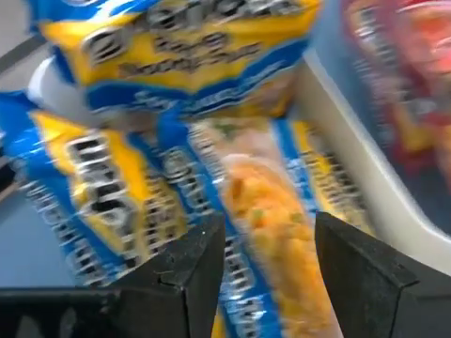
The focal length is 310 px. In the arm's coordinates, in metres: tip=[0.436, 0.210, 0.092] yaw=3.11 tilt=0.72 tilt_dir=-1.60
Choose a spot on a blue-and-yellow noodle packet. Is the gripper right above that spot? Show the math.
Blue-and-yellow noodle packet: pixel (259, 188)
Going straight down, the gripper lands at: (271, 225)
Error right in the image ≈ -0.003 m
Error up in the image ≈ 0.014 m
Image right, in the arm's axes = (cos(yaw), sin(yaw)) = (cos(3.11), sin(3.11)) = (-1.000, 0.032)
Image up, in the arm's axes = (-sin(yaw), cos(yaw)) = (-0.032, -1.000)
Move = error right × image right + error up × image up = -0.003 × (-1.000, 0.032) + 0.014 × (-0.032, -1.000) = (0.003, -0.014) m
New position = tip + move = (0.436, 0.210) + (0.003, -0.014) = (0.439, 0.196) m
Length of the move = √(0.003² + (-0.014)²) = 0.014 m
Lined up (within 0.02 m)? 0.014 < 0.02, so yes
